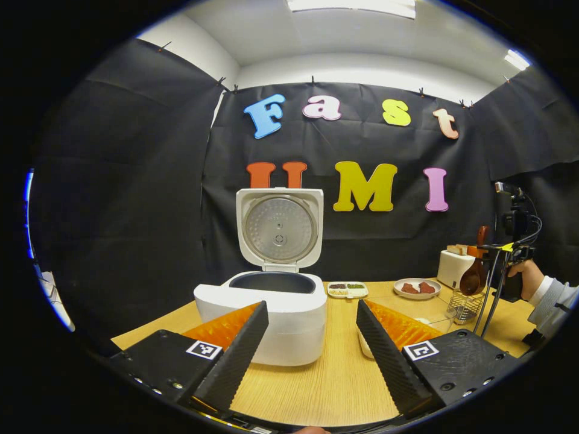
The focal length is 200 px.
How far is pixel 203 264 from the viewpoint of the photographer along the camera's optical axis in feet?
2.97

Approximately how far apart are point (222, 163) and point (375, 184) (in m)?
0.79

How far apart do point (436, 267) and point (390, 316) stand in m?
1.02

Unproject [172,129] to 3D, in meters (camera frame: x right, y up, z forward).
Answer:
(-0.571, 0.456, 0.691)

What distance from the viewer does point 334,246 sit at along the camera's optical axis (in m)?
0.89

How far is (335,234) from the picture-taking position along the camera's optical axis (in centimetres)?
89.3

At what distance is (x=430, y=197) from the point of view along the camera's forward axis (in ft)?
2.61

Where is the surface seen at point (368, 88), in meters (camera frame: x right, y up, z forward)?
(0.428, 0.889, 0.835)

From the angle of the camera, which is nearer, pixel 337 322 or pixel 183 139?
pixel 337 322

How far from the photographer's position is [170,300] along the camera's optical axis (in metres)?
0.69

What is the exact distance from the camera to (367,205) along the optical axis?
2.858ft

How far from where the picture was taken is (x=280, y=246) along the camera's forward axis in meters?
0.48

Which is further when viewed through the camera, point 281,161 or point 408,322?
point 281,161

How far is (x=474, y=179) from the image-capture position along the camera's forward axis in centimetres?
68.5

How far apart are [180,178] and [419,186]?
118.1 cm

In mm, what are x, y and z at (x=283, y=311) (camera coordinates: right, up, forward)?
(-12, -136, 220)

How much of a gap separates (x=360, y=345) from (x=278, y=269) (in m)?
0.29

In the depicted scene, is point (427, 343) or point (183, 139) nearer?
point (427, 343)

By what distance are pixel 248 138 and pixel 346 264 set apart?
0.89 meters

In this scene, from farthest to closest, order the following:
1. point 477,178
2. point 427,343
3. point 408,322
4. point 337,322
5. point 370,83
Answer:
point 370,83, point 477,178, point 337,322, point 408,322, point 427,343

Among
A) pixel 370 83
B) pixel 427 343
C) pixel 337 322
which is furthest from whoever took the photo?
pixel 370 83

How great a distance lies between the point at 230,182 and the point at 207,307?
0.81 m

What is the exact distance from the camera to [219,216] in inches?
36.65
